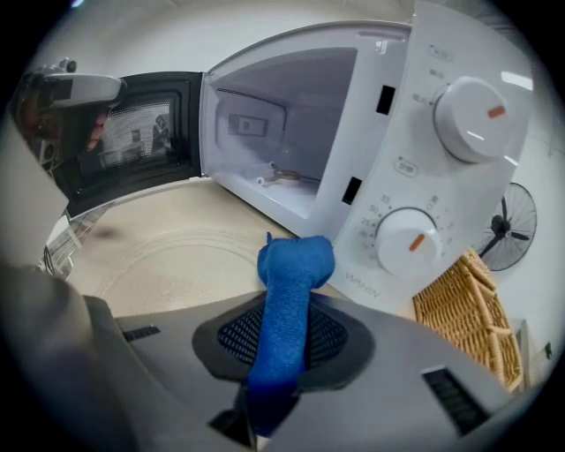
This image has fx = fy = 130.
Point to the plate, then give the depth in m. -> (177, 265), 0.12 m
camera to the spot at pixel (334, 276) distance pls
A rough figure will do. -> 0.12 m
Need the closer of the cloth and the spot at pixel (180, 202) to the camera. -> The cloth
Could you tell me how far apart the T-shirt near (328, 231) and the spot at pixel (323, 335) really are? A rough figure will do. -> I don't see any T-shirt in this image.
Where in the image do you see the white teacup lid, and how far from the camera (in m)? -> I can't find the white teacup lid in this picture.
